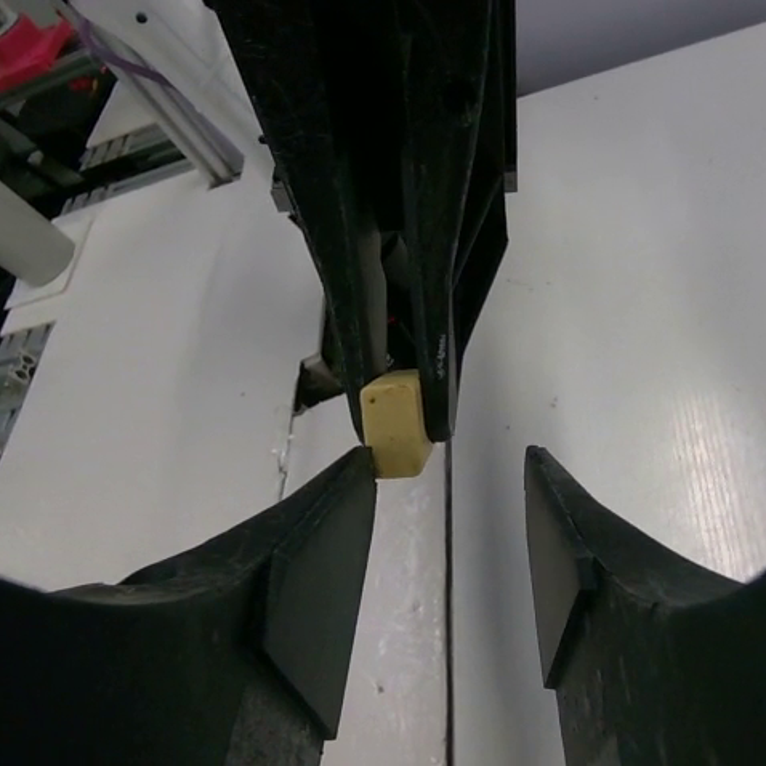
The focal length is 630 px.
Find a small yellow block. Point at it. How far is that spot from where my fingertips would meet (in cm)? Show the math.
Where the fingertips would meet: pixel (447, 460), depth ~ 14.9 cm
Small yellow block: pixel (391, 399), depth ~ 14.8 cm
Ahead = object depth - fingertip depth = 14.8 - 14.9 = -0.1 cm
Right of the fingertips ~ -1.3 cm
Down from the fingertips ~ -1.4 cm
Total distance = sqrt(ahead**2 + right**2 + down**2) = sqrt((-0.1)**2 + (-1.3)**2 + (-1.4)**2) = 1.9 cm
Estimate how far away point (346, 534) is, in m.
0.116
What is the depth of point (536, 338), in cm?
51.8
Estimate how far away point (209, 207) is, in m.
0.776
